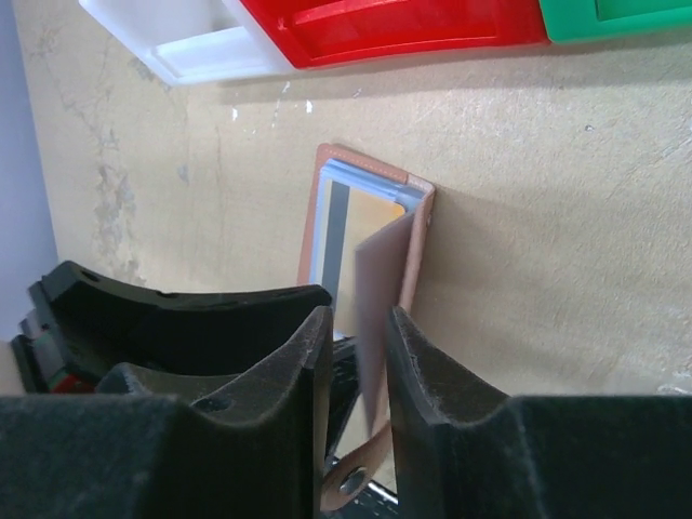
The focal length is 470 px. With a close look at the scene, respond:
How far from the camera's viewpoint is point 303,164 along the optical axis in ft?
0.931

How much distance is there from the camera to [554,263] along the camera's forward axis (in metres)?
0.195

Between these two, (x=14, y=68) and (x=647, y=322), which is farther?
(x=14, y=68)

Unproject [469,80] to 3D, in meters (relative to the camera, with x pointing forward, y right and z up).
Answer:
(0.203, 0.054, 0.078)

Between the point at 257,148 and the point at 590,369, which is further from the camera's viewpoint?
the point at 257,148

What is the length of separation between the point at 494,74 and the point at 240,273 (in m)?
0.229

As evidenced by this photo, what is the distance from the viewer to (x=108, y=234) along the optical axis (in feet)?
1.652

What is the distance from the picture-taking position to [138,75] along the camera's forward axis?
1.281 ft

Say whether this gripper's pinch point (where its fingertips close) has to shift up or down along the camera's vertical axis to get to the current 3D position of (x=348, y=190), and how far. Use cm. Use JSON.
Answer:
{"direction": "up", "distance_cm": 5.3}

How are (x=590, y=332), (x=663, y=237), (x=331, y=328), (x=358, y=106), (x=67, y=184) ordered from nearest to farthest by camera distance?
(x=331, y=328), (x=663, y=237), (x=590, y=332), (x=358, y=106), (x=67, y=184)

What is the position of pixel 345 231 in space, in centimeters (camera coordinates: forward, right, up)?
(25.0, 0.0, 1.5)

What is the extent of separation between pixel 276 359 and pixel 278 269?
0.740 ft

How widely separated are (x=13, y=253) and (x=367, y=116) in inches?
24.03

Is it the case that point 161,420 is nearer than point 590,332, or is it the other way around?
point 161,420

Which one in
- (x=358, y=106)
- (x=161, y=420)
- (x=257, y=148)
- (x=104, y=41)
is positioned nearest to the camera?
(x=161, y=420)

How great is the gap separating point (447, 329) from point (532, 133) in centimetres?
10.3

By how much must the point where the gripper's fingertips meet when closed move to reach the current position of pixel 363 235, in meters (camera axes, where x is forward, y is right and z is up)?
(0.092, 0.005, 0.030)

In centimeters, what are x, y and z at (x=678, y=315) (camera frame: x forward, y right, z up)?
(16.8, 12.3, -2.1)

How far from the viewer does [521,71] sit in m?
0.188

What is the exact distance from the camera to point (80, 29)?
44.3 cm

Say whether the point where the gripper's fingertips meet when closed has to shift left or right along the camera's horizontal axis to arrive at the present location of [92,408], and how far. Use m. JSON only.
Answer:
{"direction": "left", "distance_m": 0.022}

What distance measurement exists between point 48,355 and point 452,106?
0.605 ft

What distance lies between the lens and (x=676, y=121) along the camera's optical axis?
6.17 inches

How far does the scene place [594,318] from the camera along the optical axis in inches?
7.43

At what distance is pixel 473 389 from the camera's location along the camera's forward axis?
0.265 ft

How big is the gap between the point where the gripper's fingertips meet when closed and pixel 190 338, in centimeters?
8.9
